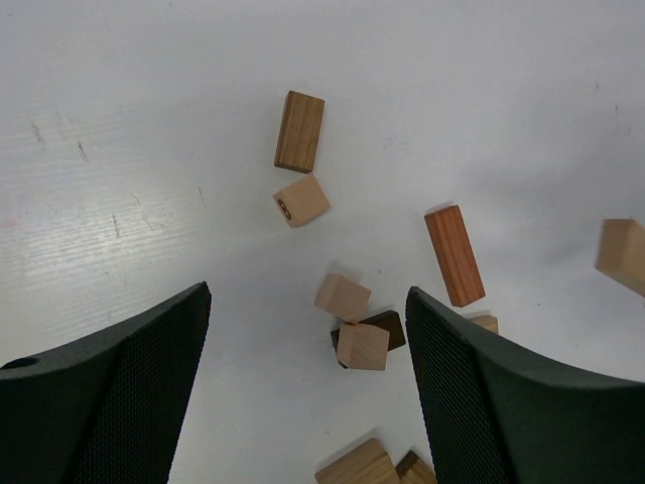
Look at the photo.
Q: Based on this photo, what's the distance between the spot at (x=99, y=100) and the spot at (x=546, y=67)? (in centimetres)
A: 42.1
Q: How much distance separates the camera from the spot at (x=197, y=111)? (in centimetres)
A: 30.0
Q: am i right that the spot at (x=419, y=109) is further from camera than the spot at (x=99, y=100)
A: Yep
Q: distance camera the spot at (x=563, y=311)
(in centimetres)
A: 40.9
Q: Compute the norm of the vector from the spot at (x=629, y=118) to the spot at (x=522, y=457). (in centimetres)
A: 52.2
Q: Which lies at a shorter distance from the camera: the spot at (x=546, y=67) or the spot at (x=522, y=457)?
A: spot at (x=522, y=457)
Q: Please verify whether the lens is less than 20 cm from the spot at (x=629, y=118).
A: Nope
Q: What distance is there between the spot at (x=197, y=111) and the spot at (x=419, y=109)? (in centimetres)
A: 19.5
